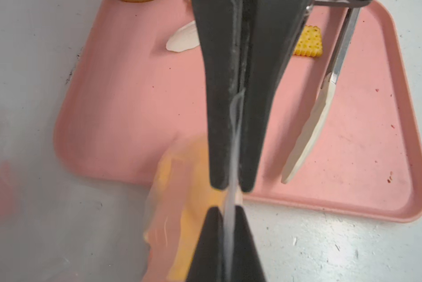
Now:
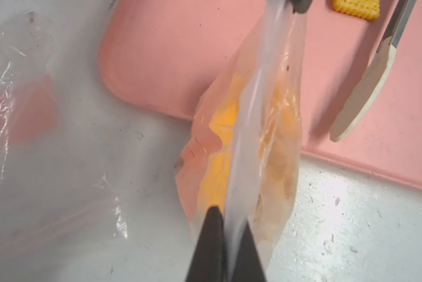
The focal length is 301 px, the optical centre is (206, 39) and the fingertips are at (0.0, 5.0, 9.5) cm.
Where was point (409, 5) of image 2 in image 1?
[346, 40]
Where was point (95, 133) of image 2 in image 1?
[55, 210]
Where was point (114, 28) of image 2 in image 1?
[70, 103]
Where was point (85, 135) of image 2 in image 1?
[45, 214]
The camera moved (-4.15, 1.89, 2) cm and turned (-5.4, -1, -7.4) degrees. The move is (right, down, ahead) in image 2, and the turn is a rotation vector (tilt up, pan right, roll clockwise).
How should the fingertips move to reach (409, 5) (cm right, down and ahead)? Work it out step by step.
In image 1: (346, 40)
Lens distortion: small
Without the rotation = (346, 40) rotated by (5.4, 1, 7.4) degrees = (353, 30)
Shift in x = 353 − 409 = -56 px
Pixels from centre = 353 − 206 = 147 px
Depth = (focal length × move right − pixels from centre × move ahead) ÷ shift = (301 × (-4.15) − 147 × 2) ÷ (-56) = (-1249.15 − 294) ÷ (-56) = -1543.15 ÷ (-56) = 27.6 cm
Right of the camera = (x − centre x) × depth ÷ focal length = (409 − 206) × 27.6 ÷ 301 = 18.6 cm
Down from the camera = (y − centre y) × depth ÷ focal length = (5 − 39) × 27.6 ÷ 301 = -3.1 cm
From the fingertips = (right, down, depth) − fingertips = (18.6, -3.1, 27.6) − (0.0, 5.0, 9.5) = (18.6, -8.1, 18.1) cm
Between the fingers? no
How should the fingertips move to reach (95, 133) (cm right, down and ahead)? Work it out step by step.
In image 1: (55, 210)
Lens distortion: small
Without the rotation = (55, 210) rotated by (5.4, 1, 7.4) degrees = (50, 154)
Shift in x = 50 − 95 = -45 px
Pixels from centre = 50 − 206 = -156 px
Depth = (focal length × move right − pixels from centre × move ahead) ÷ shift = (301 × (-4.15) − (-156) × 2) ÷ (-45) = (-1249.15 − (-312)) ÷ (-45) = -937.15 ÷ (-45) = 20.8 cm
Right of the camera ≈ -7.7 cm
Down from the camera ≈ 6.1 cm
From the fingertips = (right, down, depth) − fingertips = (-7.7, 6.1, 20.8) − (0.0, 5.0, 9.5) = (-7.7, 1.1, 11.3) cm
Between the fingers? no
